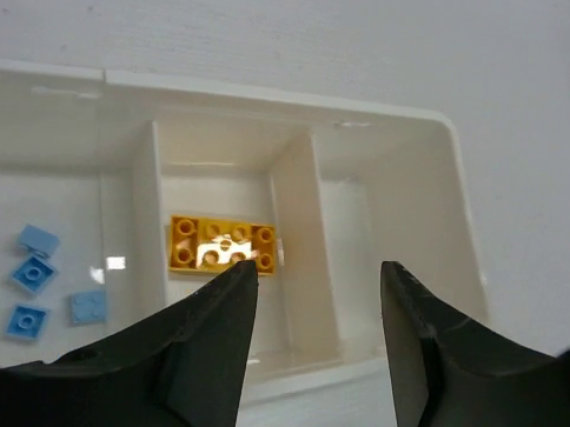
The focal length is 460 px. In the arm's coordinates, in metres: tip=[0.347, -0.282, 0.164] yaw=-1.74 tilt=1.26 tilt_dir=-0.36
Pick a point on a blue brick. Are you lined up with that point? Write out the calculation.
Blue brick: at (32, 275)
Where the gripper would land, going straight down: (204, 319)
Gap right in the picture ~ -0.091 m
Gap up in the picture ~ 0.016 m
Picture right, in the arm's axes = (cos(yaw), sin(yaw)) = (cos(-1.74), sin(-1.74)) = (-0.168, -0.986)
Picture up, in the arm's axes = (-sin(yaw), cos(yaw)) = (0.986, -0.168)
Move = gap right * picture right + gap up * picture up = -0.091 * (-0.168, -0.986) + 0.016 * (0.986, -0.168) = (0.031, 0.087) m
Goal = tip + move = (0.347, -0.282) + (0.031, 0.087) = (0.378, -0.195) m
Distance to move = sqrt(0.031**2 + 0.087**2) = 0.092 m
Lined up (within 0.02 m)? 0.092 >= 0.02, so no
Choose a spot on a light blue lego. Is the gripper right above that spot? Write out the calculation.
Light blue lego: at (27, 322)
Where the gripper would land, going straight down: (204, 319)
Gap right in the picture ~ -0.088 m
Gap up in the picture ~ -0.008 m
Picture right, in the arm's axes = (cos(yaw), sin(yaw)) = (cos(-1.74), sin(-1.74)) = (-0.168, -0.986)
Picture up, in the arm's axes = (-sin(yaw), cos(yaw)) = (0.986, -0.168)
Move = gap right * picture right + gap up * picture up = -0.088 * (-0.168, -0.986) + (-0.008) * (0.986, -0.168) = (0.007, 0.088) m
Goal = tip + move = (0.347, -0.282) + (0.007, 0.088) = (0.354, -0.194) m
Distance to move = sqrt(0.007**2 + 0.088**2) = 0.088 m
Lined up (within 0.02 m)? 0.088 >= 0.02, so no
